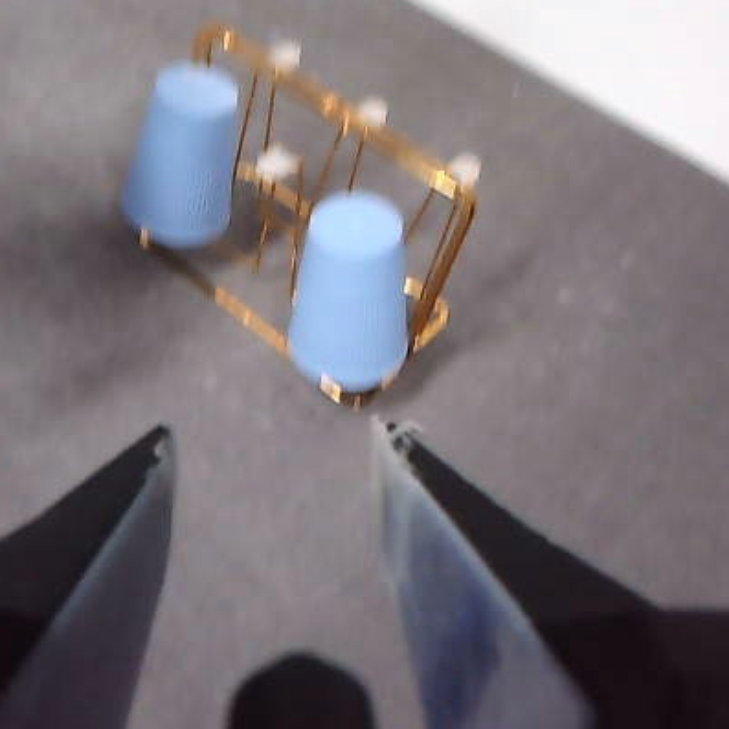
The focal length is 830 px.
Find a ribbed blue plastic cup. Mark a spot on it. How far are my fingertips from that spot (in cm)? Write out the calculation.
Where the fingertips would meet: at (289, 445), depth ≈ 13.4 cm
Ribbed blue plastic cup: at (175, 197), depth ≈ 54.9 cm
Forward = object depth - fingertip depth = 54.9 - 13.4 = 41.5 cm
Right of the fingertips ≈ -7.6 cm
Down from the fingertips ≈ -8.5 cm
Straight-line distance = sqrt(forward^2 + right^2 + down^2) = sqrt(41.5^2 + (-7.6)^2 + (-8.5)^2) = 43.0 cm
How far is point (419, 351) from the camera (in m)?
0.620
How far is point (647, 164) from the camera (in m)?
0.812
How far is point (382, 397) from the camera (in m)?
0.588
